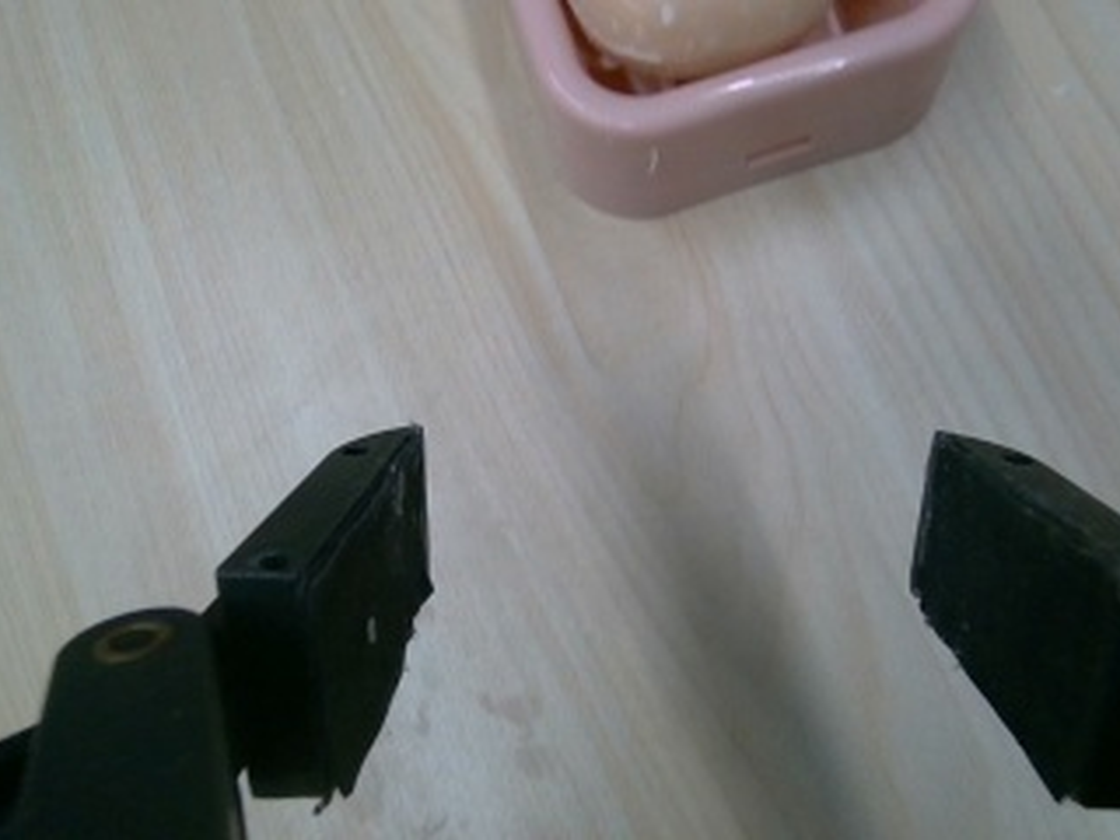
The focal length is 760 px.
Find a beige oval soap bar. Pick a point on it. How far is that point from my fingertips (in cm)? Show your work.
Where the fingertips would meet: at (657, 463), depth ≈ 11.2 cm
Beige oval soap bar: at (677, 40), depth ≈ 13.4 cm
Ahead = object depth - fingertip depth = 13.4 - 11.2 = 2.2 cm
Right of the fingertips ≈ 0.5 cm
Down from the fingertips ≈ -7.4 cm
Straight-line distance = √(ahead² + right² + down²) = √(2.2² + 0.5² + (-7.4)²) = 7.7 cm
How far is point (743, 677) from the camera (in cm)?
15.0
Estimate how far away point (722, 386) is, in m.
0.159
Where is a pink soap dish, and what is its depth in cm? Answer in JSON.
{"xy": [666, 148], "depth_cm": 14.0}
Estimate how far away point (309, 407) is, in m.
0.167
